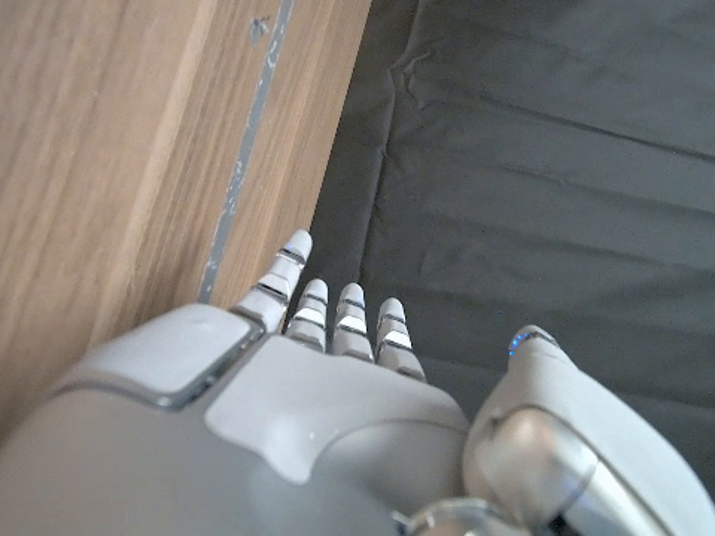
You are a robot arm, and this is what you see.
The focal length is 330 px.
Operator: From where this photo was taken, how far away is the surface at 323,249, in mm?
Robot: 503
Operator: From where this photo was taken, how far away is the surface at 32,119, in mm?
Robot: 108
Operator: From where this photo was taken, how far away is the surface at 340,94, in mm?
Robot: 477
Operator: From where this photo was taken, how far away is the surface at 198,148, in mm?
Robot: 191
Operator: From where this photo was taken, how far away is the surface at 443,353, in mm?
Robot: 492
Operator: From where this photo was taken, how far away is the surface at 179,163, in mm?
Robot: 178
